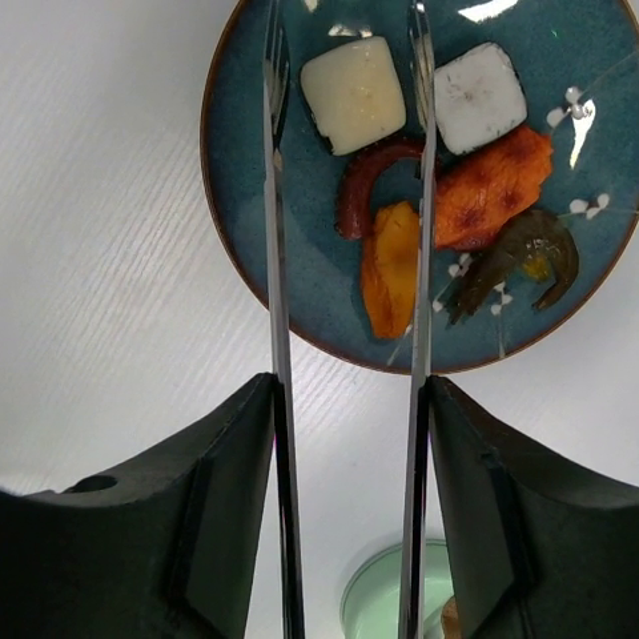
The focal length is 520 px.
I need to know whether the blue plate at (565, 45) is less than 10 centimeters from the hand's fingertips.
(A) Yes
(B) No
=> (B)
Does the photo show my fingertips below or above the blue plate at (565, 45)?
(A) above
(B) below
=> (B)
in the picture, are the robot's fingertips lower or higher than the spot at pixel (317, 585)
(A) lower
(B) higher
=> (B)
